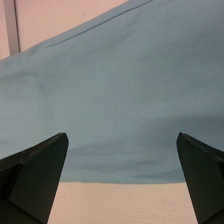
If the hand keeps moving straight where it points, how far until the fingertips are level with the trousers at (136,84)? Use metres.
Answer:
0.109 m
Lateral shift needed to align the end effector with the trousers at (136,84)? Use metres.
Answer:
Right 0.021 m
